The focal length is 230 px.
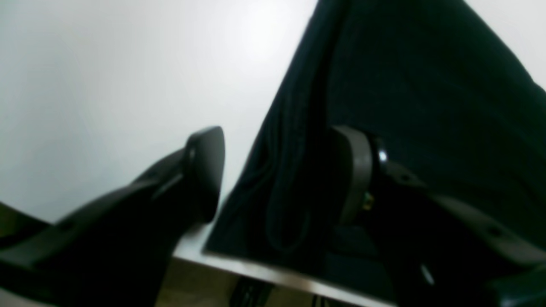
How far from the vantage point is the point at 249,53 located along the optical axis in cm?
12.3

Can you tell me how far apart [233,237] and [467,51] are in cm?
18.7

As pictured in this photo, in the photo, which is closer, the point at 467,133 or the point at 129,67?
the point at 129,67

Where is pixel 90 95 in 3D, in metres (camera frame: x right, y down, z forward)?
(-0.088, -0.029, 0.108)

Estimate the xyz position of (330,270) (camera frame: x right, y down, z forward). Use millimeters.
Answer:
(27, 59, 119)

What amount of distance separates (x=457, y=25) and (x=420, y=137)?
80 mm

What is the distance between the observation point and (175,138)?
0.117 meters

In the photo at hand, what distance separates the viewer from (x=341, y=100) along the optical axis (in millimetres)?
128

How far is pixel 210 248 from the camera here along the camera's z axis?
11.0 cm

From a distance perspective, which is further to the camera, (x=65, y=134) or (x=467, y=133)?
(x=467, y=133)

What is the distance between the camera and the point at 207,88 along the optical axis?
0.391 ft

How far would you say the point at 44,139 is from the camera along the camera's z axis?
0.345 ft

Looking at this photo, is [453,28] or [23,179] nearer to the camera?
[23,179]

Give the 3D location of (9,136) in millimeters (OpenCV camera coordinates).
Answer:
(-121, -9, 102)

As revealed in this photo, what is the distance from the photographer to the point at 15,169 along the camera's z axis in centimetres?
10.3

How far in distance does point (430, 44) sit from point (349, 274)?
14.9cm

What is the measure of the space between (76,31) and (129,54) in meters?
0.024

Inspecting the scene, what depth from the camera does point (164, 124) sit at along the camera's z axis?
0.379ft

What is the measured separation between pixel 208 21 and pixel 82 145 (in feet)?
0.281

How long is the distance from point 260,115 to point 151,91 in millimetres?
55

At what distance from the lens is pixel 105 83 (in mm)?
109
